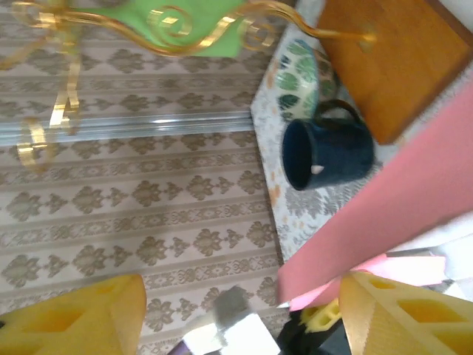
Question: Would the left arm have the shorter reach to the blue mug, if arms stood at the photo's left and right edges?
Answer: no

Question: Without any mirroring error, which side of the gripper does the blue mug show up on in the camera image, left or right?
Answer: right

